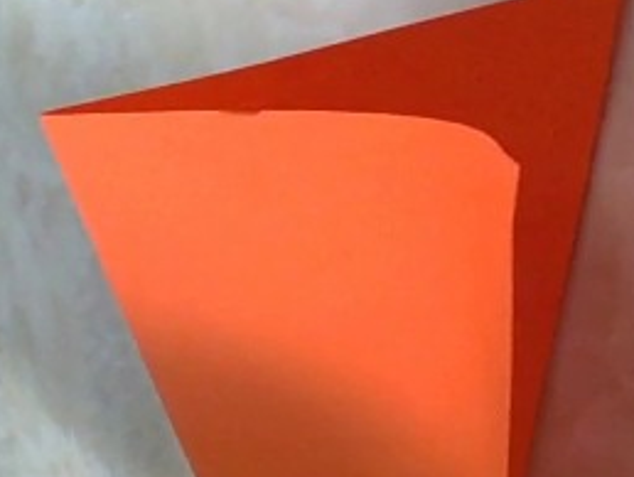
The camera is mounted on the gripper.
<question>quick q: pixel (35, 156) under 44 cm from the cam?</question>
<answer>yes</answer>
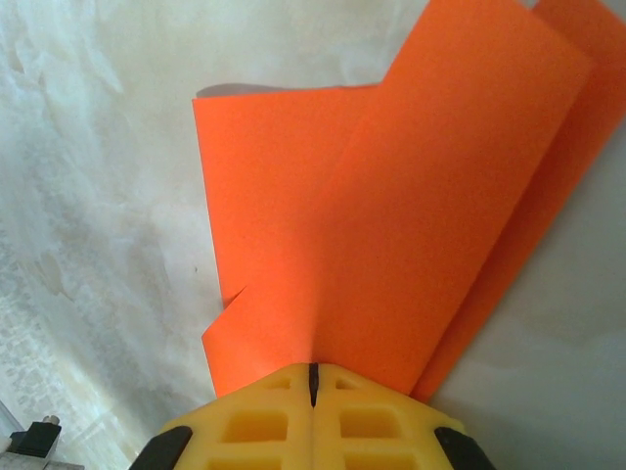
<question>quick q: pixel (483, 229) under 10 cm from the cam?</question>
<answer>yes</answer>
